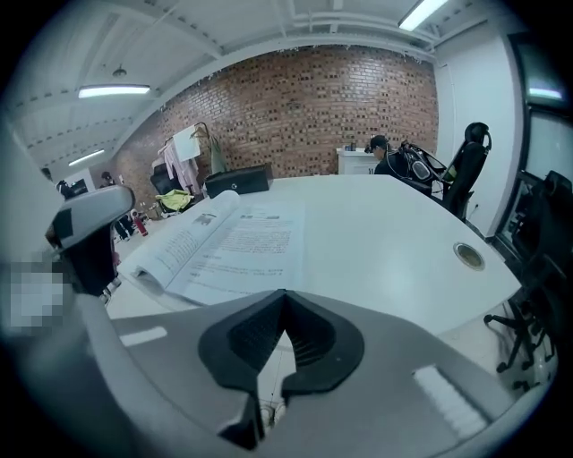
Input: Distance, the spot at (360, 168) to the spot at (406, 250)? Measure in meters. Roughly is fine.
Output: about 1.68 meters
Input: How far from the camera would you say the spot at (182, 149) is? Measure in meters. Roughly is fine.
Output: about 1.71 meters
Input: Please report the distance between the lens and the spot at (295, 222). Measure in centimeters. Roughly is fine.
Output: about 27 centimeters
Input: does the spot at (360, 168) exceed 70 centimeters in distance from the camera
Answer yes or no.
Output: yes
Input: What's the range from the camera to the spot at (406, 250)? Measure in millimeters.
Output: about 163 millimeters
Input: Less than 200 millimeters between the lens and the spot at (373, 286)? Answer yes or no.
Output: yes
